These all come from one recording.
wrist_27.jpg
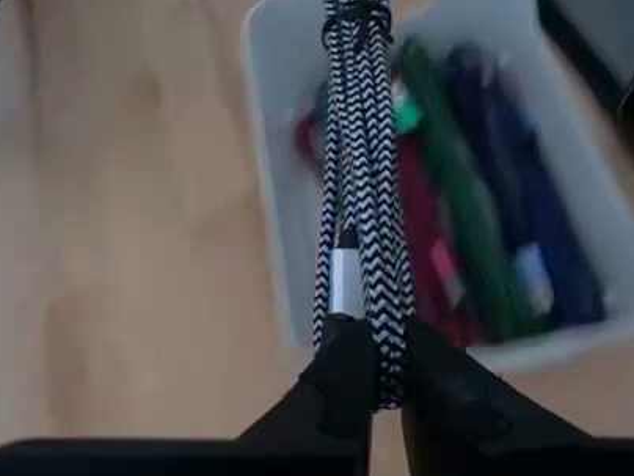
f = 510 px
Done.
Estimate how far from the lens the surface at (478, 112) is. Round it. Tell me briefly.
Maybe 29 cm.
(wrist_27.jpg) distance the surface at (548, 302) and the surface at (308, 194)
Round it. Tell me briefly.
They're about 14 cm apart.
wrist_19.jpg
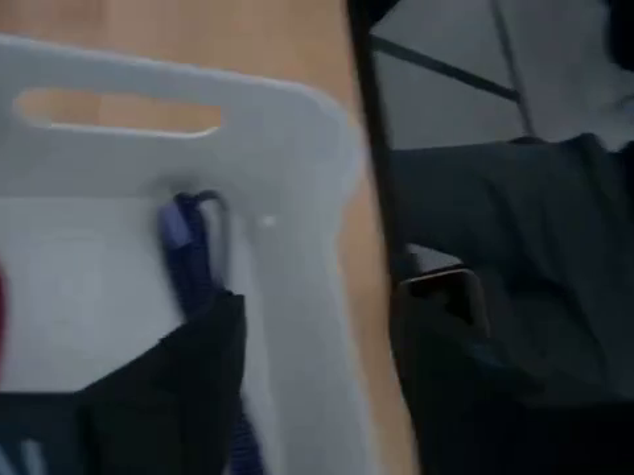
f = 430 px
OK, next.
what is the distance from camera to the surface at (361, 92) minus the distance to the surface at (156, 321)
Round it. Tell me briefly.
by 14 cm
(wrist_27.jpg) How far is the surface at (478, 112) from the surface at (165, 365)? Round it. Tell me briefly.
23 cm
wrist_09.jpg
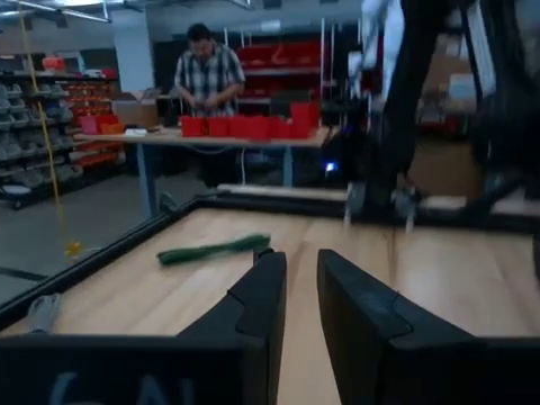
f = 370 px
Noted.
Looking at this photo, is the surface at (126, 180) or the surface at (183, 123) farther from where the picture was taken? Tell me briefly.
That would be the surface at (126, 180).
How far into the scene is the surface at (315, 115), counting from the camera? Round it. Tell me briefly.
About 213 cm.
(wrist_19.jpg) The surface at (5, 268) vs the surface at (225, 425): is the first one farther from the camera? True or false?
True.
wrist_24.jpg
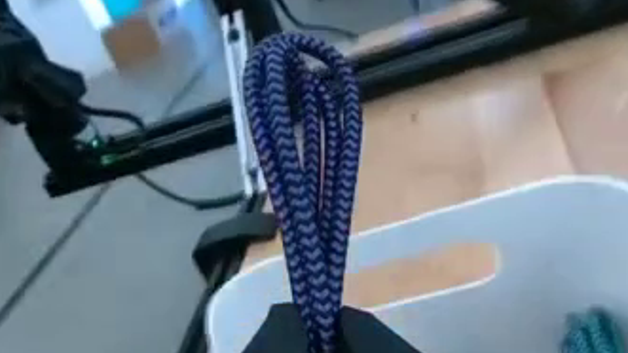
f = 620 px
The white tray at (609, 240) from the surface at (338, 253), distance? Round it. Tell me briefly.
My estimate is 13 cm.
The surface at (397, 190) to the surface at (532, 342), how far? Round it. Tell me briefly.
The distance is about 18 cm.
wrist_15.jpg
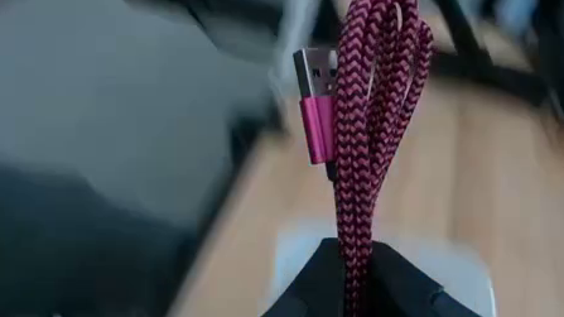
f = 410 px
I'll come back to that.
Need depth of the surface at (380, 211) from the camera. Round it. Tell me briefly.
I'd say 37 cm.
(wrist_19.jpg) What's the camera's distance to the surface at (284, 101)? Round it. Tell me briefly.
Its depth is about 17 cm.
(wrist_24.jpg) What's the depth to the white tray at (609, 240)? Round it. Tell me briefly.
About 19 cm.
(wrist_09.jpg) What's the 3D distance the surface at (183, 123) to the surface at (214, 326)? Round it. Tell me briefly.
About 229 cm apart.
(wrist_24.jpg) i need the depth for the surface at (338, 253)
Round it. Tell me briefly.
Around 10 cm.
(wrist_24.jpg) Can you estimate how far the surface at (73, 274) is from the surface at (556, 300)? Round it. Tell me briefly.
199 cm
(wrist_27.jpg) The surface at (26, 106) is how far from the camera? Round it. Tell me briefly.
The surface at (26, 106) sits about 40 cm away.
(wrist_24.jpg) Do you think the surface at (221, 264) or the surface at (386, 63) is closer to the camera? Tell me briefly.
That would be the surface at (221, 264).
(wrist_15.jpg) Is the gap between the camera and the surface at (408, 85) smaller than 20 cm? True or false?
True.
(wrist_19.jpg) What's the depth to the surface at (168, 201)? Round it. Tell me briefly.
It's 20 cm away.
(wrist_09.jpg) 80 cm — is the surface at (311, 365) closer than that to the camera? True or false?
True.
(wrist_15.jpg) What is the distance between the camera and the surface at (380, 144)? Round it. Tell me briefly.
Estimated at 9 cm.
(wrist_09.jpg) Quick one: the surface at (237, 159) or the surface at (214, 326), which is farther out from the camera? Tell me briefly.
The surface at (237, 159) is farther.
